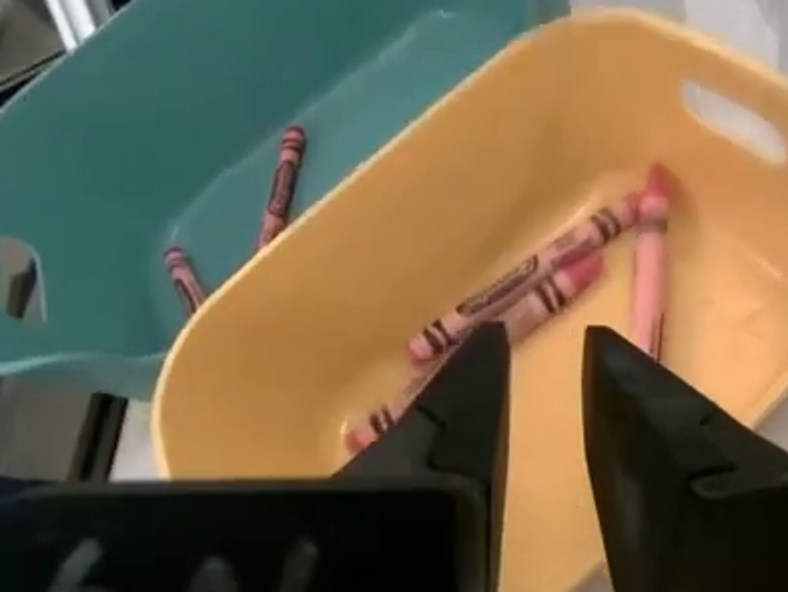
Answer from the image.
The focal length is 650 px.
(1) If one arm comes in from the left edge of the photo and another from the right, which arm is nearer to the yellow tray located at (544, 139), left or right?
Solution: right
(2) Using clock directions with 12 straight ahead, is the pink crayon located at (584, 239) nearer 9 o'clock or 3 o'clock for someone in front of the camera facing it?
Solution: 9 o'clock
